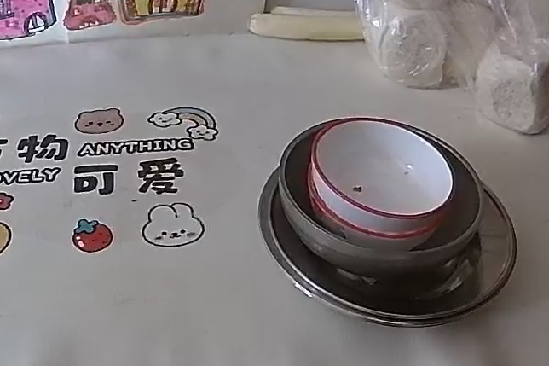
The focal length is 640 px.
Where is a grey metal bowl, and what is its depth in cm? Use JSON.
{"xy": [459, 226], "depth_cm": 36.3}
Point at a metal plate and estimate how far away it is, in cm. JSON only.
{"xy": [477, 276], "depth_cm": 37.8}
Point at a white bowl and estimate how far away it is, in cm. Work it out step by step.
Pixel: (378, 177)
Endpoints: (311, 165), (452, 190)
Span in the image = √((452 − 311)² + (190 − 165)²) = 143 px
True span ≈ 8.7 cm
Depth = focal length × true span / span in the image = 640 × 8.7 / 143 = 38.9 cm
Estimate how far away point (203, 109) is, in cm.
52.6
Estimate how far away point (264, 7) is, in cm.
60.7
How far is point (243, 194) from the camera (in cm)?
45.5
